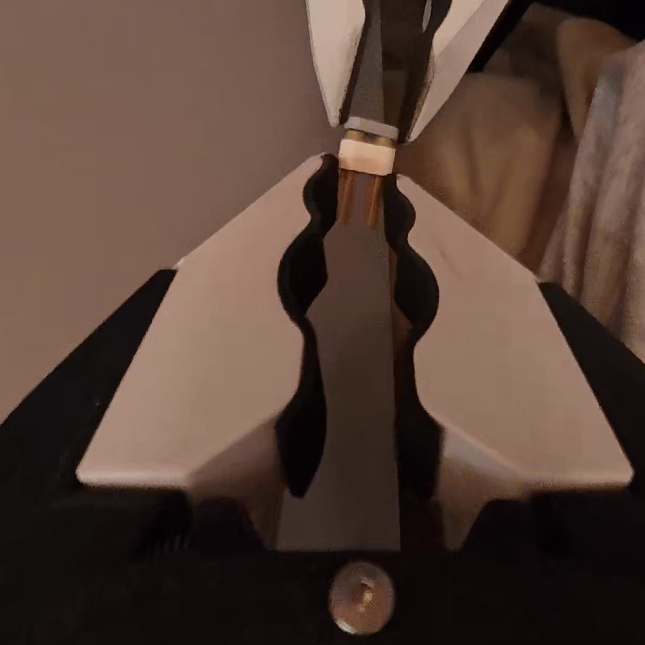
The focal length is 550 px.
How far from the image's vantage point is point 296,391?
0.078m

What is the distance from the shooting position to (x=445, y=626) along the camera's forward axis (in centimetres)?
5.3

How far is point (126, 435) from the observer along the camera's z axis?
75 mm

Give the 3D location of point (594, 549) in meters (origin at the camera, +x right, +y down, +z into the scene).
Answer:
(0.029, 0.023, 0.061)

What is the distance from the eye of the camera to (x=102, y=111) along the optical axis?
173mm

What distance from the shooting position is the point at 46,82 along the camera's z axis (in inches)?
6.72

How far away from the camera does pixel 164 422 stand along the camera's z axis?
0.076m

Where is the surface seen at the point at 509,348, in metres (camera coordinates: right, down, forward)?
(0.028, 0.003, 0.081)

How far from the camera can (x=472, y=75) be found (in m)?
0.262

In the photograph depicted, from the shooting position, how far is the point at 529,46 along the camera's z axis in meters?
0.275

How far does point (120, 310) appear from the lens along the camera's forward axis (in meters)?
0.091
